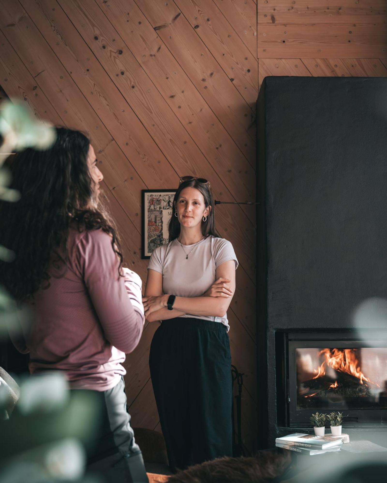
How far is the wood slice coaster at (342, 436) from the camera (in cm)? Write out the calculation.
Edge pixels: (324, 436), (349, 436)
Actual span ≈ 12.2 cm
Apparent span = 349 − 324 = 25 px
Focal length ≈ 450 px
Distance = focal length × actual span ÷ apparent span = 450 × 12.2 ÷ 25 = 219.6 cm
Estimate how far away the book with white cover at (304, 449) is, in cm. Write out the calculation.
Edge pixels: (276, 446), (340, 448)
Actual span ≈ 30.1 cm
Apparent span = √((340 − 276)² + (448 − 446)²) = 64 px
Distance = focal length × actual span ÷ apparent span = 450 × 30.1 ÷ 64 = 211.6 cm
